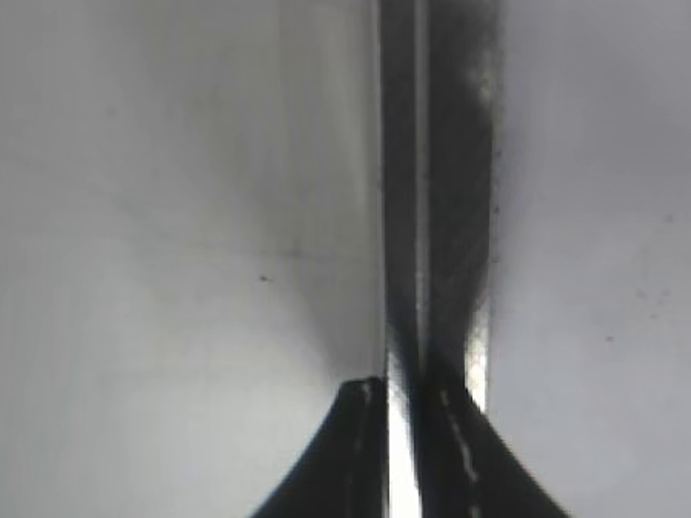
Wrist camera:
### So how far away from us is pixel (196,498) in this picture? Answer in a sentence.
The range from the camera to pixel (196,498) is 5.3 inches.

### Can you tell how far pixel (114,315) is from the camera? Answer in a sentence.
Relative to the camera, pixel (114,315) sits at a depth of 4.7 inches.

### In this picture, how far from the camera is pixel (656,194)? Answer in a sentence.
The distance between the lens and pixel (656,194) is 4.4 inches.

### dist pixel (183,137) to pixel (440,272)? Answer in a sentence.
The segment joining pixel (183,137) and pixel (440,272) has a length of 1.7 inches.

